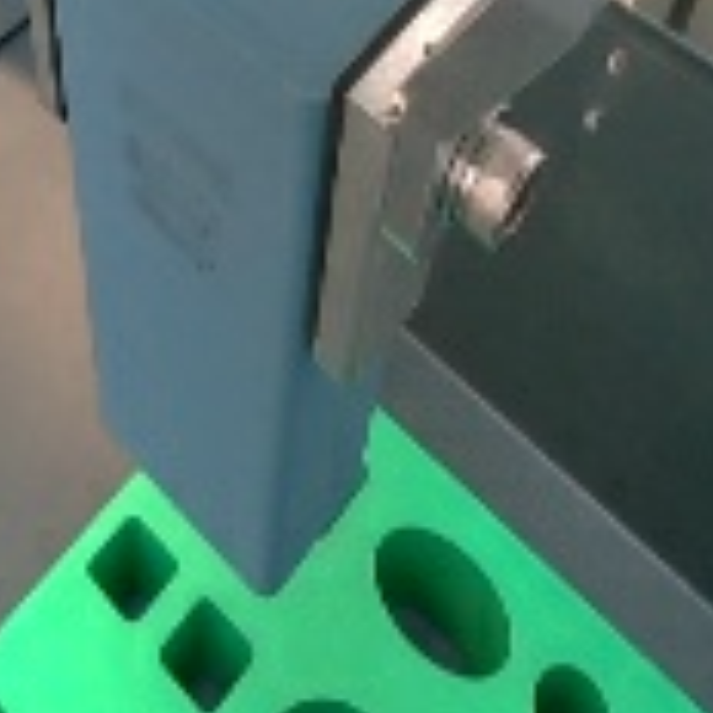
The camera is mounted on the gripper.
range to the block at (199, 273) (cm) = 14
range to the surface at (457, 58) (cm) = 11
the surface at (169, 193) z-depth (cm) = 14
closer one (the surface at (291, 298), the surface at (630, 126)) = surface at (291, 298)
